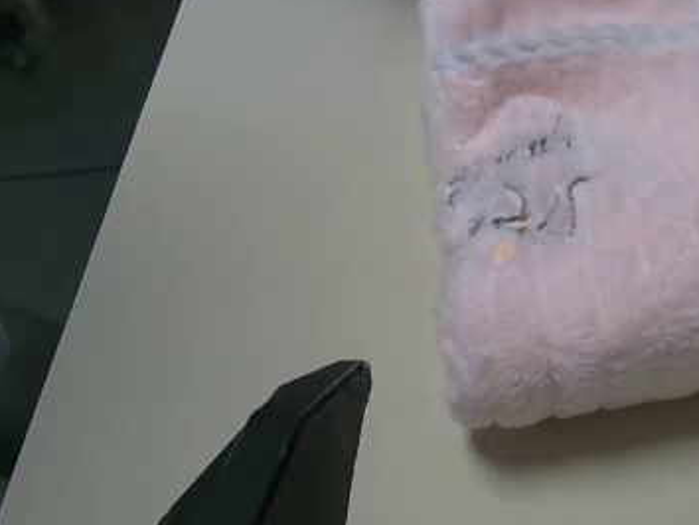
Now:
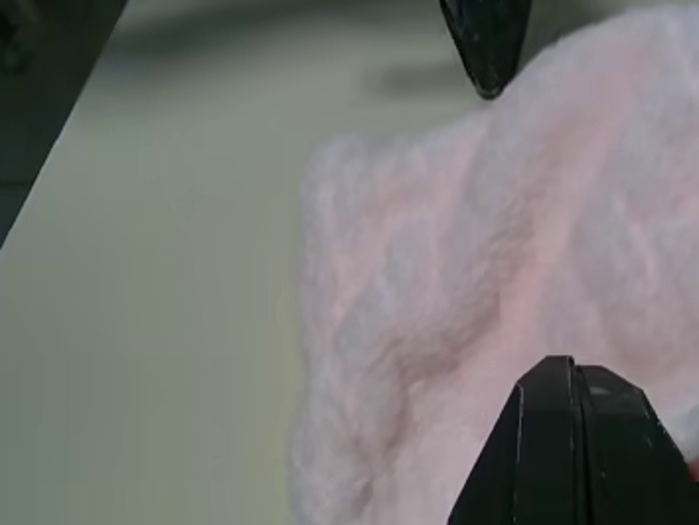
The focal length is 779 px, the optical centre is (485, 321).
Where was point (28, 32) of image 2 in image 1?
[36, 31]
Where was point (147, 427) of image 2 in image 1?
[236, 236]
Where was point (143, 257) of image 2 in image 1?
[215, 121]
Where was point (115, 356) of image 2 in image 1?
[202, 190]
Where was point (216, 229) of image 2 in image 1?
[276, 97]
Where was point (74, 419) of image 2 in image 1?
[173, 235]
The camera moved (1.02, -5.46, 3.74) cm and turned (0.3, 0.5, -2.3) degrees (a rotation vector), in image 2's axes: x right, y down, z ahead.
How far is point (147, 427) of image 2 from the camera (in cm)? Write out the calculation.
Match in image 1: (236, 236)
Lens distortion: small
With the camera's turn undone = (236, 236) rotated by (-0.3, -0.5, 2.3) degrees = (232, 230)
Disparity in y = 230 - 427 = -197 px
Pixels from centre = 230 - 321 = -91 px
Depth = (focal length * move down - pixels from centre * move ahead) / disparity = (779 * (-5.46) - (-91) * 3.74) / (-197) = (-4253.34 - (-340.34)) / (-197) = -3913 / (-197) = 19.9 cm
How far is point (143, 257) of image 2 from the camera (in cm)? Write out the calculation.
Match in image 1: (215, 121)
Lens distortion: small
With the camera's turn undone = (215, 121) rotated by (-0.3, -0.5, 2.3) degrees = (216, 114)
Disparity in y = 114 - 257 = -143 px
Pixels from centre = 114 - 321 = -207 px
Depth = (focal length * move down - pixels from centre * move ahead) / disparity = (779 * (-5.46) - (-207) * 3.74) / (-143) = (-4253.34 - (-774.18)) / (-143) = -3479.16 / (-143) = 24.3 cm
